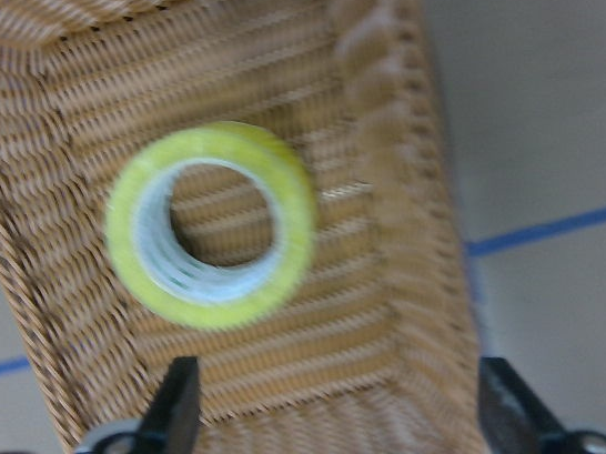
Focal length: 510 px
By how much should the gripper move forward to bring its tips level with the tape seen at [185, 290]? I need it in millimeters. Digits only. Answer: 122
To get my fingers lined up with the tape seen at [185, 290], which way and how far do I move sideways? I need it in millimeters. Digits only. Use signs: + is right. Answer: -74
